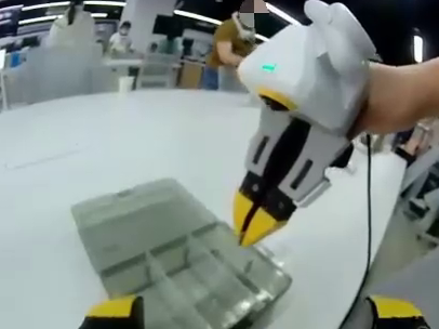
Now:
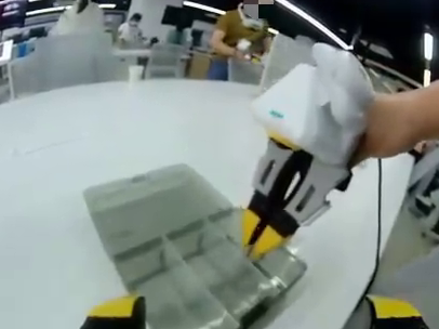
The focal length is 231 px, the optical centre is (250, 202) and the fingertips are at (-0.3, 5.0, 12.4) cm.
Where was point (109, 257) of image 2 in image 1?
[96, 272]
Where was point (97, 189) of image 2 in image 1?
[85, 204]
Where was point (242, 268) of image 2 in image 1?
[227, 283]
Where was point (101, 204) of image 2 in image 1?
[88, 218]
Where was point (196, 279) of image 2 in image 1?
[181, 295]
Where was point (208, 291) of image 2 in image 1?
[193, 306]
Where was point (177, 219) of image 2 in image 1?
[163, 234]
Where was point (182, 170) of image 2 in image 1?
[168, 184]
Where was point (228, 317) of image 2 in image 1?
out of view
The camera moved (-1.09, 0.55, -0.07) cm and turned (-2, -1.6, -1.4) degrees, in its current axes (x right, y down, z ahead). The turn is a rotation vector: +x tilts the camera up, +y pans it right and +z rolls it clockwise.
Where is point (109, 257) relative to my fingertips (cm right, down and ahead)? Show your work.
Match in image 1: (96, 272)
Lens distortion: too large to triangulate
Depth ~ 18.4 cm
Right of the camera ~ -13.3 cm
Down from the camera ~ 5.2 cm
From the fingertips = (right, down, depth) - fingertips = (-13.3, 5.2, 18.4) - (-0.3, 5.0, 12.4) = (-13.0, 0.2, 6.0) cm
Between the fingers? no
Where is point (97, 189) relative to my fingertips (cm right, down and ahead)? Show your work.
Match in image 1: (85, 204)
Lens distortion: too large to triangulate
Depth ~ 24.8 cm
Right of the camera ~ -19.5 cm
Down from the camera ~ -1.6 cm
From the fingertips = (right, down, depth) - fingertips = (-19.5, -1.6, 24.8) - (-0.3, 5.0, 12.4) = (-19.2, -6.6, 12.4) cm
Between the fingers? no
